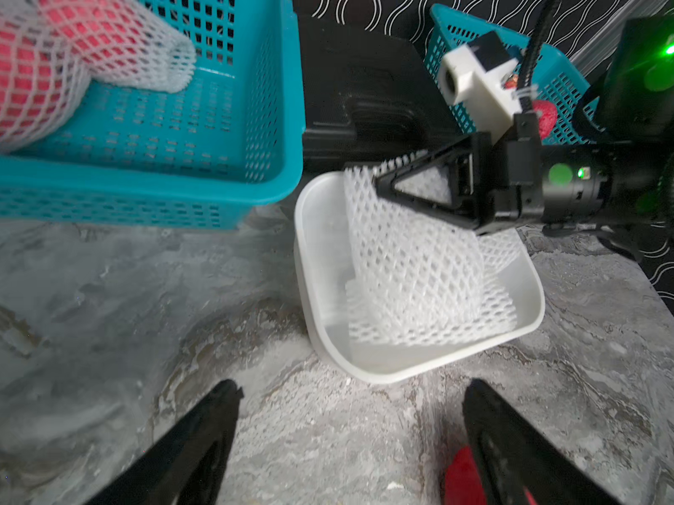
Checking: how far is point (483, 160) from my camera right now (mm)?
=> 207
Checking: how far is point (533, 296) from my camera right now (mm)?
=> 274
Checking: how far is point (139, 217) from my camera right now (mm)?
=> 218
Checking: how far is point (511, 146) from my camera right now (mm)?
=> 183
Checking: how far is point (411, 124) from my camera right now (mm)?
=> 330
